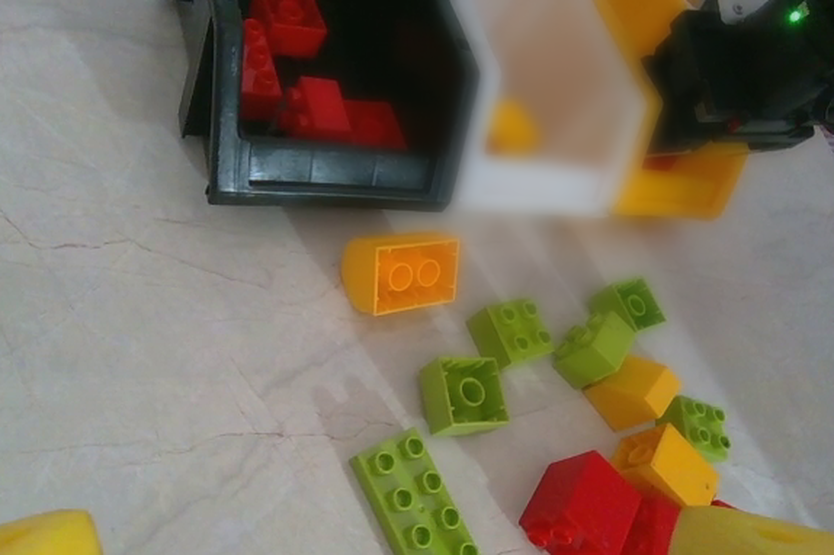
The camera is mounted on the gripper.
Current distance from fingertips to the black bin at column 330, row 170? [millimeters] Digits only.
182
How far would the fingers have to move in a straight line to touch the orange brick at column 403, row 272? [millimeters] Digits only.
181
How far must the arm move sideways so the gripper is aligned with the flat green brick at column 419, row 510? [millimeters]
16 to the right
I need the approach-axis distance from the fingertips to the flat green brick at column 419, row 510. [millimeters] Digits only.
108
